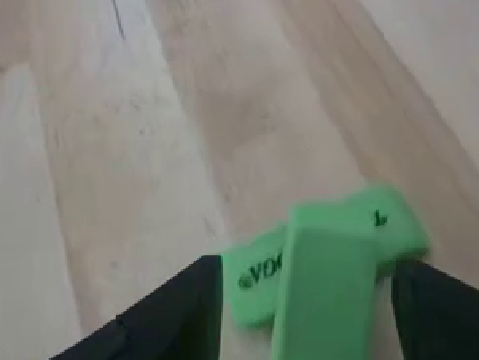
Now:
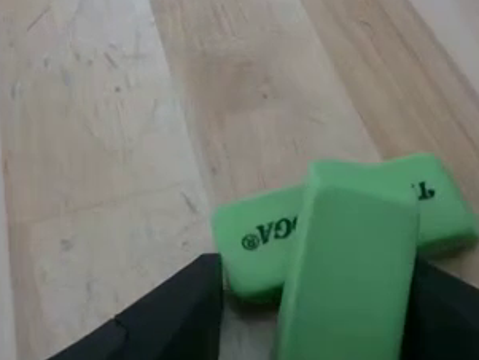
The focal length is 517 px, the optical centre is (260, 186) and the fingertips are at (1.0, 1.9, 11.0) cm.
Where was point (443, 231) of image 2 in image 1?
[397, 249]
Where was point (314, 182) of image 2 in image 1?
[292, 224]
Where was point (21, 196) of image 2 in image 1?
[74, 227]
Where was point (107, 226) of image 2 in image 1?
[145, 249]
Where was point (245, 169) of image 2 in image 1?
[253, 195]
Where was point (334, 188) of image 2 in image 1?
[308, 229]
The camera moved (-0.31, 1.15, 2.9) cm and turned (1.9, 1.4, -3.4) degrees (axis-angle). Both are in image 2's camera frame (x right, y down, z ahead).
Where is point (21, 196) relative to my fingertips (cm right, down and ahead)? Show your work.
In image 1: (74, 227)
Lens distortion: small
Corrected for the turn = (74, 227) rotated by (-1.9, -1.4, 3.4) degrees = (56, 233)
Disparity in y = 233 - 196 = 37 px
Pixels from centre = 233 - 186 = 47 px
Depth = (focal length * move down - pixels from centre * move ahead) / disparity = (517 * 1.15 - 47 * 2.9) / 37 = (594.55 - 136.3) / 37 = 458.25 / 37 = 12.4 cm
Right of the camera = (x - centre x) * depth / focal length = (21 - 260) * 12.4 / 517 = -5.7 cm
Down from the camera = (y - centre y) * depth / focal length = (196 - 186) * 12.4 / 517 = 0.2 cm
From the fingertips = (right, down, depth) - fingertips = (-5.7, 0.2, 12.4) - (1.0, 1.9, 11.0) = (-6.7, -1.7, 1.4) cm
Between the fingers? no
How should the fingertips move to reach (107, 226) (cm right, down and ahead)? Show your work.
In image 1: (145, 249)
Lens distortion: small
Corrected for the turn = (145, 249) rotated by (-1.9, -1.4, 3.4) degrees = (127, 259)
Disparity in y = 259 - 226 = 33 px
Pixels from centre = 259 - 186 = 73 px
Depth = (focal length * move down - pixels from centre * move ahead) / disparity = (517 * 1.15 - 73 * 2.9) / 33 = (594.55 - 211.7) / 33 = 382.85 / 33 = 11.6 cm
Right of the camera = (x - centre x) * depth / focal length = (107 - 260) * 11.6 / 517 = -3.4 cm
Down from the camera = (y - centre y) * depth / focal length = (226 - 186) * 11.6 / 517 = 0.9 cm
From the fingertips = (right, down, depth) - fingertips = (-3.4, 0.9, 11.6) - (1.0, 1.9, 11.0) = (-4.4, -1.0, 0.6) cm
Between the fingers? maybe
